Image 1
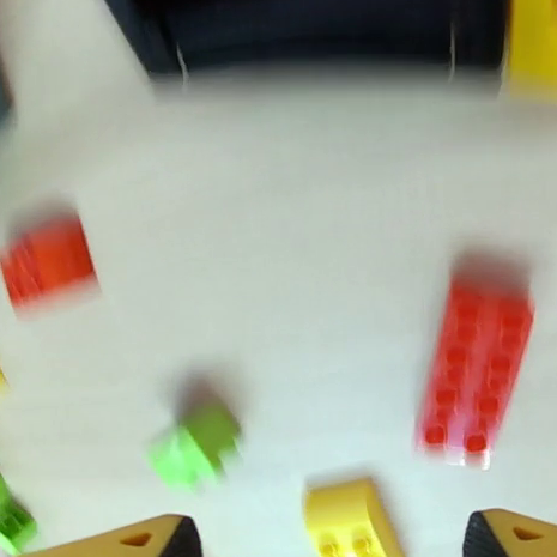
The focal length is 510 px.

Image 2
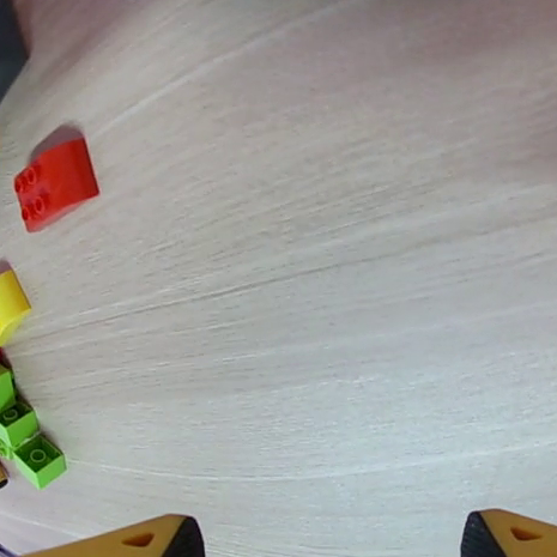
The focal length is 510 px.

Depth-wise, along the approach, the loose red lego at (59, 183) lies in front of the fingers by 16.4 centimetres.
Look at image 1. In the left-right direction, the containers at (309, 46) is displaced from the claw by 0.6 centimetres left.
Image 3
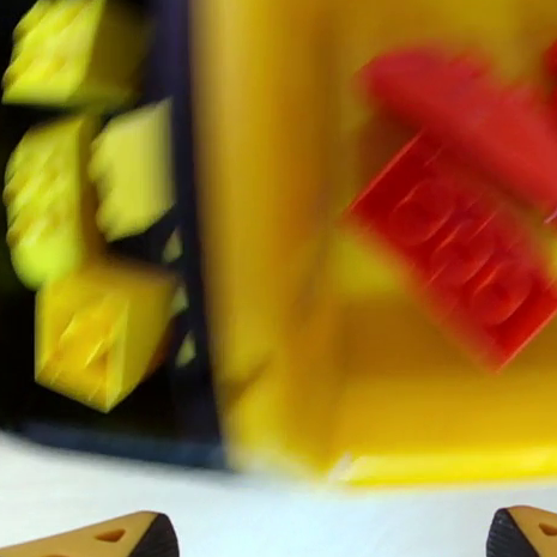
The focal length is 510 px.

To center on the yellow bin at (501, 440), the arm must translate right.
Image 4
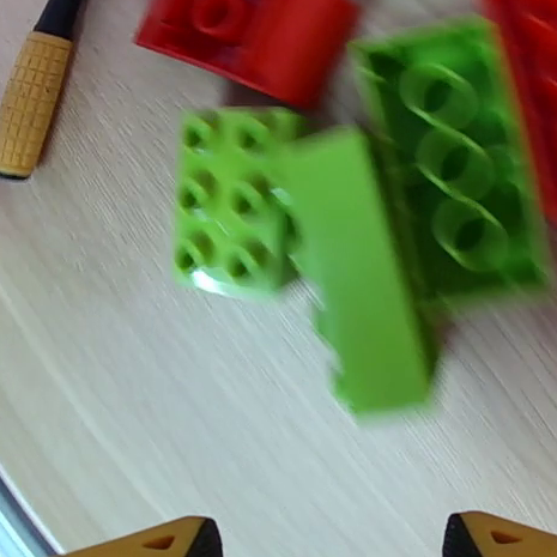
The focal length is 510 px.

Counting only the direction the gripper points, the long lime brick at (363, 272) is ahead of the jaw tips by 3.9 centimetres.
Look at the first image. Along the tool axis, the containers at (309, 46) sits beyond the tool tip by 10.4 centimetres.
